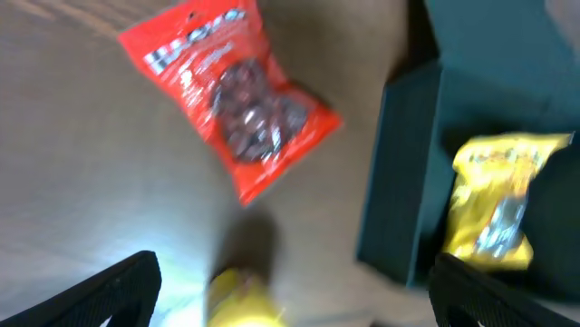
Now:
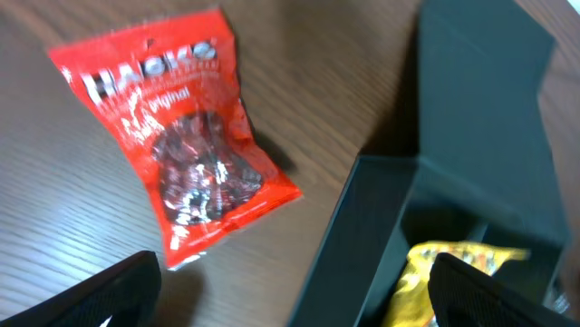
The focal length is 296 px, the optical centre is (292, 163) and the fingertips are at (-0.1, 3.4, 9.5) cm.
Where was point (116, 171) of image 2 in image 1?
[182, 134]
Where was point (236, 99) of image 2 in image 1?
[268, 52]
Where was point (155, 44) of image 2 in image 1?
[195, 16]
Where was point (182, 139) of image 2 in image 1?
[233, 89]
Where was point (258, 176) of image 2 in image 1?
[302, 111]
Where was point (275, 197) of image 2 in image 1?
[320, 129]
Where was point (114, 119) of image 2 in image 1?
[174, 84]
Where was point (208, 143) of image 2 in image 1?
[255, 88]
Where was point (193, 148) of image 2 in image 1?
[243, 95]
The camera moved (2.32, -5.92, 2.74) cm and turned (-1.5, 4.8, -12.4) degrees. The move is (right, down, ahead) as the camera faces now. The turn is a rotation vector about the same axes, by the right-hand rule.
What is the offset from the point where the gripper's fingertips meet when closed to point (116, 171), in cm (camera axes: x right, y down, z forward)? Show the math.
Match in image 1: (182, 134)
Lens distortion: small
Without the rotation = (182, 134) rotated by (1.5, -4.8, 12.4) degrees = (163, 98)
Disparity in y = 98 - 171 = -73 px
Pixels from centre = 98 - 163 = -65 px
Depth = (focal length × move down - pixels from centre × move ahead) / disparity = (296 × (-5.92) - (-65) × 2.74) / (-73) = (-1752.32 - (-178.1)) / (-73) = -1574.22 / (-73) = 21.6 cm
Right of the camera = (x - centre x) × depth / focal length = (116 - 292) × 21.6 / 296 = -12.8 cm
Down from the camera = (y - centre y) × depth / focal length = (171 - 163) × 21.6 / 296 = 0.6 cm
Offset = (right, down, depth) - fingertips = (-12.8, 0.6, 21.6) - (-0.1, 3.4, 9.5) = (-12.7, -2.8, 12.1) cm
Between the fingers? no
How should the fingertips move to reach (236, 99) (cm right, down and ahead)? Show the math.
Match in image 1: (268, 52)
Lens distortion: small
Without the rotation = (268, 52) rotated by (1.5, -4.8, 12.4) degrees = (268, 37)
Disparity in y = 37 - 99 = -62 px
Pixels from centre = 37 - 163 = -126 px
Depth = (focal length × move down - pixels from centre × move ahead) / disparity = (296 × (-5.92) - (-126) × 2.74) / (-62) = (-1752.32 - (-345.24)) / (-62) = -1407.08 / (-62) = 22.7 cm
Right of the camera = (x - centre x) × depth / focal length = (236 - 292) × 22.7 / 296 = -4.3 cm
Down from the camera = (y - centre y) × depth / focal length = (99 - 163) × 22.7 / 296 = -4.9 cm
Offset = (right, down, depth) - fingertips = (-4.3, -4.9, 22.7) - (-0.1, 3.4, 9.5) = (-4.2, -8.3, 13.2) cm
Between the fingers? no
